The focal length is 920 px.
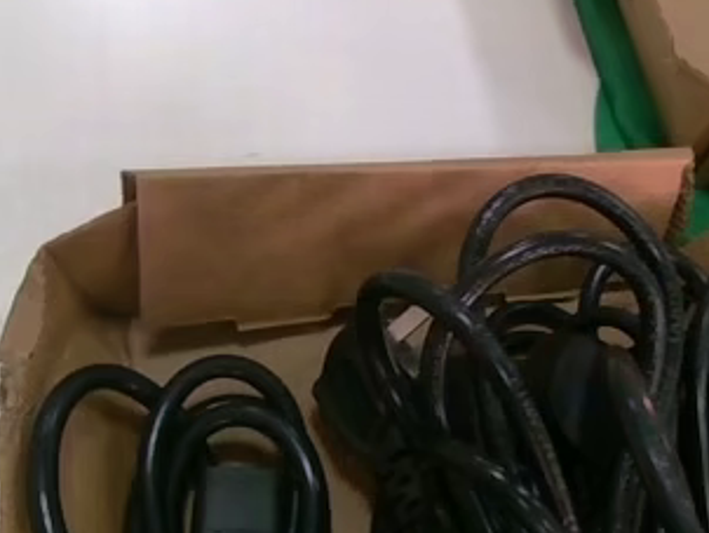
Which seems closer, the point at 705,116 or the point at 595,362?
the point at 595,362

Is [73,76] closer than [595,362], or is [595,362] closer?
[595,362]

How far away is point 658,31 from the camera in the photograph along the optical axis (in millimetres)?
331

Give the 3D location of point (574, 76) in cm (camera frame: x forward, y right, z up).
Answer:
(37.1, 9.0, 7.9)

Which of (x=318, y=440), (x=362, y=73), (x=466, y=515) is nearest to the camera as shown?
(x=466, y=515)

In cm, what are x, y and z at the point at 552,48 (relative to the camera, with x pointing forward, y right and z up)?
(37.6, 8.2, 9.1)

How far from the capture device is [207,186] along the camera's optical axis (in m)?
0.25

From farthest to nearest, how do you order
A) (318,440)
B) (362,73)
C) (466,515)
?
1. (362,73)
2. (318,440)
3. (466,515)

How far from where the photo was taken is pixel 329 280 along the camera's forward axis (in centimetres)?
28.2

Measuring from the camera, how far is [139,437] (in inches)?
9.69

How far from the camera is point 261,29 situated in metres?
0.36

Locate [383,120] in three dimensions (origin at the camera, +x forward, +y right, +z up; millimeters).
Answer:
(344, 12, 54)

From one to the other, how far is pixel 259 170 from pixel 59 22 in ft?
0.44

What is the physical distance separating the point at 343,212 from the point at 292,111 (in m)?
0.09

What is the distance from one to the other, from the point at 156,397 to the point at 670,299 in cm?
14.2

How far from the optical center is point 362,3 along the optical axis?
14.60 inches

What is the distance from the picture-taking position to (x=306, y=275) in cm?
27.8

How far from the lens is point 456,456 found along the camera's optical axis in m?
0.22

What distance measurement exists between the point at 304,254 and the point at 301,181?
0.03m

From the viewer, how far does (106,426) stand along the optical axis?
0.26 metres

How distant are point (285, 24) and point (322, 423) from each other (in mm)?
161

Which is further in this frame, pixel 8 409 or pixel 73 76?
pixel 73 76
